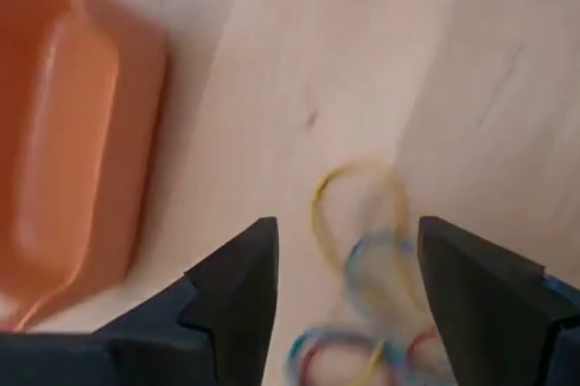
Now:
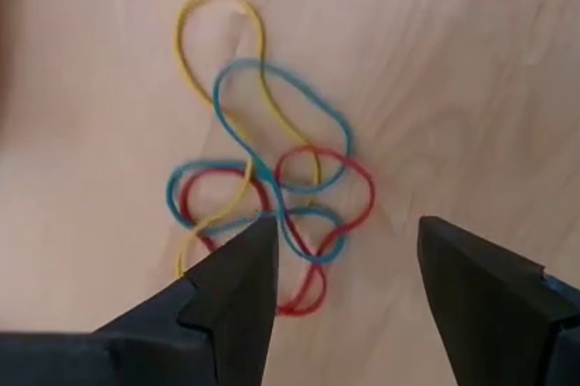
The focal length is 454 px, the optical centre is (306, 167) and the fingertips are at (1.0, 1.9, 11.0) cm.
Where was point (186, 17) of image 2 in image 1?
[325, 186]
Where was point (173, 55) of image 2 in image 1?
[310, 221]
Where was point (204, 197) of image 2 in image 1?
[327, 369]
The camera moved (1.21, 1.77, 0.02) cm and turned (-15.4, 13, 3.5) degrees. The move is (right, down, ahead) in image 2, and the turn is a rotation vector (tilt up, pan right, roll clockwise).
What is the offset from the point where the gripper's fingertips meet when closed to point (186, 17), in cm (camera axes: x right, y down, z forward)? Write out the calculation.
In image 1: (325, 186)
Lens distortion: small
Corrected for the turn = (325, 186) rotated by (15.4, -13, -3.5) degrees = (217, 63)
Shift in y = 63 − 17 = 46 px
Pixels from centre = 63 − 167 = -104 px
Depth = (focal length × move down − pixels from centre × move ahead) / shift = (454 × 1.77 − (-104) × 0.02) / 46 = (803.58 − (-2.08)) / 46 = 805.66 / 46 = 17.5 cm
Right of the camera = (x − centre x) × depth / focal length = (186 − 306) × 17.5 / 454 = -4.6 cm
Down from the camera = (y − centre y) × depth / focal length = (17 − 167) × 17.5 / 454 = -5.8 cm
From the fingertips = (right, down, depth) − fingertips = (-4.6, -5.8, 17.5) − (1.0, 1.9, 11.0) = (-5.6, -7.7, 6.5) cm
Between the fingers? no
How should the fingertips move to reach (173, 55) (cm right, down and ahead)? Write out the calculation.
In image 1: (310, 221)
Lens distortion: small
Corrected for the turn = (310, 221) rotated by (15.4, -13, -3.5) degrees = (204, 100)
Shift in y = 100 − 55 = 45 px
Pixels from centre = 100 − 167 = -67 px
Depth = (focal length × move down − pixels from centre × move ahead) / shift = (454 × 1.77 − (-67) × 0.02) / 45 = (803.58 − (-1.34)) / 45 = 804.92 / 45 = 17.9 cm
Right of the camera = (x − centre x) × depth / focal length = (173 − 306) × 17.9 / 454 = -5.2 cm
Down from the camera = (y − centre y) × depth / focal length = (55 − 167) × 17.9 / 454 = -4.4 cm
From the fingertips = (right, down, depth) − fingertips = (-5.2, -4.4, 17.9) − (1.0, 1.9, 11.0) = (-6.2, -6.3, 6.9) cm
Between the fingers? no
